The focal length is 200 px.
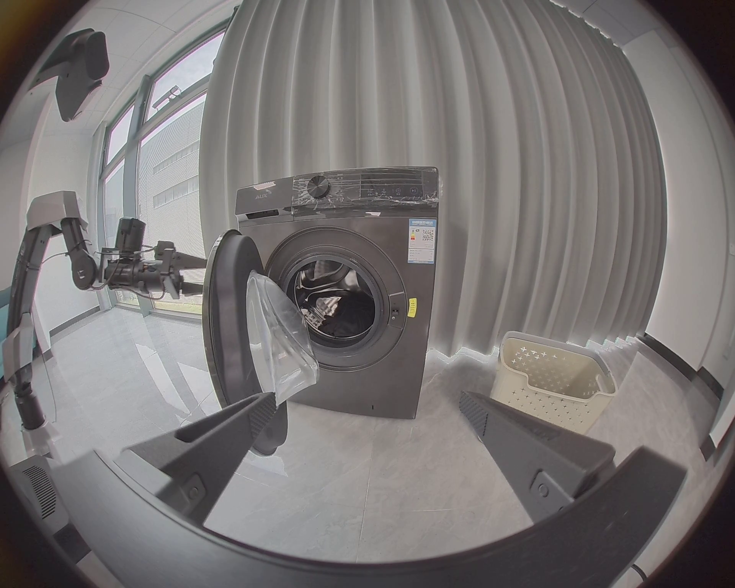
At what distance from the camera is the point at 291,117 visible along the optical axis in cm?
72.1

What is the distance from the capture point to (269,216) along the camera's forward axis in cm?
51.0

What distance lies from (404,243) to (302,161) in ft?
2.41

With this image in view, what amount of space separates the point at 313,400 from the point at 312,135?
3.923ft

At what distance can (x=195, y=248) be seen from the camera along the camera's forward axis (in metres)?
1.28

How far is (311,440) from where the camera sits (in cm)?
60.0

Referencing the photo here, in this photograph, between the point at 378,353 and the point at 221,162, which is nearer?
the point at 378,353

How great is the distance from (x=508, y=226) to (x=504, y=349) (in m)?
0.59

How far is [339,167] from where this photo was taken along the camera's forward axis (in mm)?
828

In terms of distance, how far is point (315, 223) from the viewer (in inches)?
19.51

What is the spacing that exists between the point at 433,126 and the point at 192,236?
71.16 inches

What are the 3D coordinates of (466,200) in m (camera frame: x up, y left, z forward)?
(0.420, -0.443, 0.786)

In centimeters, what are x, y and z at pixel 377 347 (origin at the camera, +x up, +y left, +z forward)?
(-16.1, -2.9, 59.3)

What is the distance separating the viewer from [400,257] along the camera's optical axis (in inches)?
19.32

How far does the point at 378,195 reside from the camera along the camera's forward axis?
0.44 metres

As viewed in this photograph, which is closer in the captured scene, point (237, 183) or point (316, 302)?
point (316, 302)

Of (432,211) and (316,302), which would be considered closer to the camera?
(432,211)
